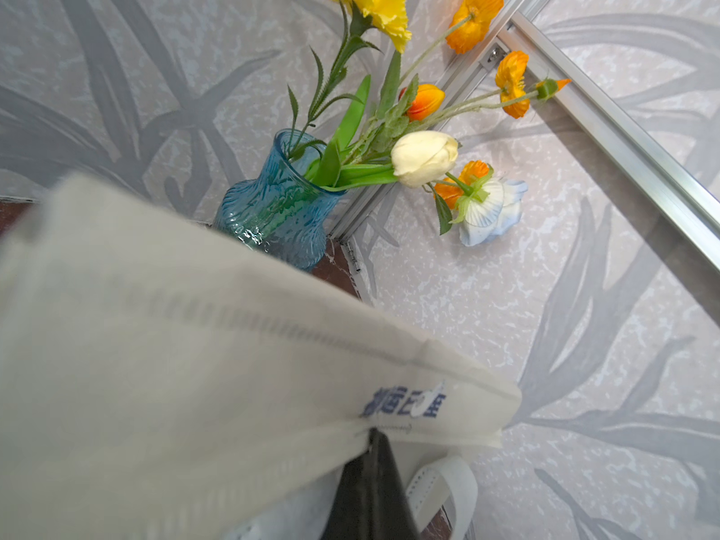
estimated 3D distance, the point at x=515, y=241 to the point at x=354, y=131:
244 millimeters
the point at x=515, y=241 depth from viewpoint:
388 millimeters
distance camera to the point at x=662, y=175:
266 millimeters
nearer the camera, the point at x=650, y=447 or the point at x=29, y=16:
the point at x=29, y=16
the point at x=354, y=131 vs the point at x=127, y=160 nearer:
the point at x=354, y=131
